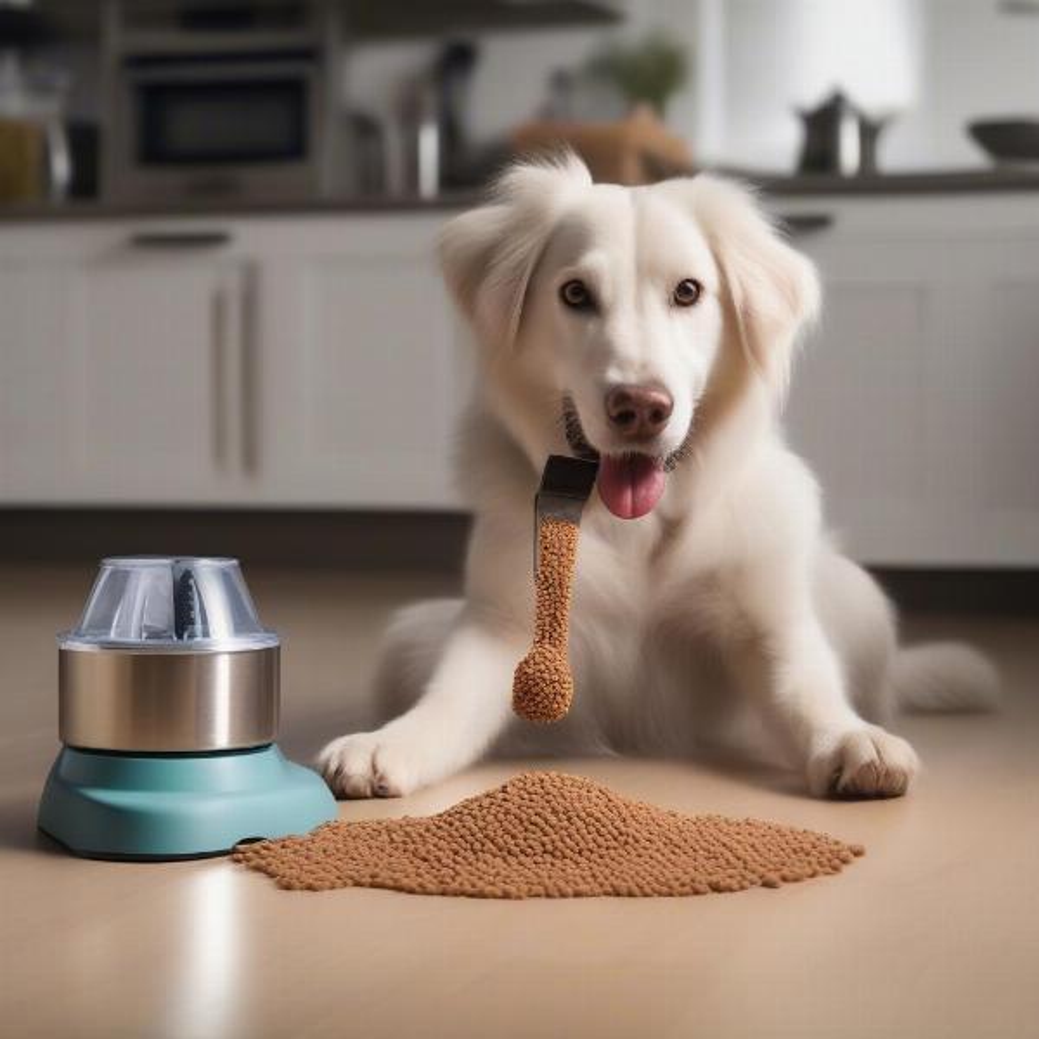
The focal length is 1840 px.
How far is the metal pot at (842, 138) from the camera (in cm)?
532.4
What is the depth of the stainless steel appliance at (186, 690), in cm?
177.1
